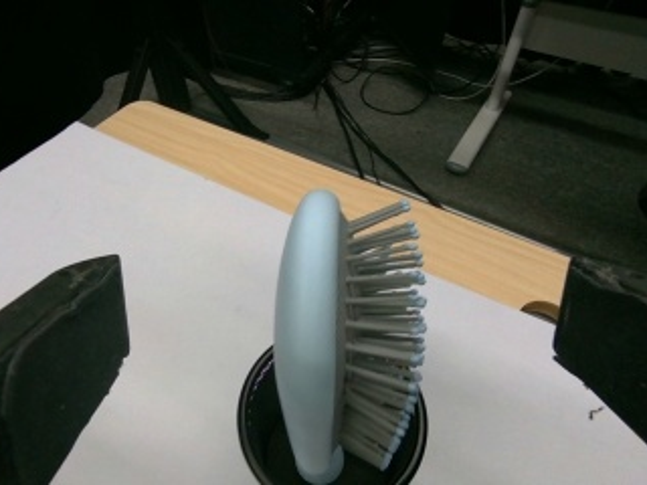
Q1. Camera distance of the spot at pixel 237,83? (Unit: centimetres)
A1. 170.8 centimetres

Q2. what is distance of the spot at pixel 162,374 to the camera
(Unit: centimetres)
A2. 31.9 centimetres

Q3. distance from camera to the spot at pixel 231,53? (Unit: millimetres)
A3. 1613 millimetres

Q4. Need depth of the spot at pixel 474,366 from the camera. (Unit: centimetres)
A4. 32.8 centimetres

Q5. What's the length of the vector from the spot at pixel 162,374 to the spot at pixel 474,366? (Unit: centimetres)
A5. 22.9 centimetres

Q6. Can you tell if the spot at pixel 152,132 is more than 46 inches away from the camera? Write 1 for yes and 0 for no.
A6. 0

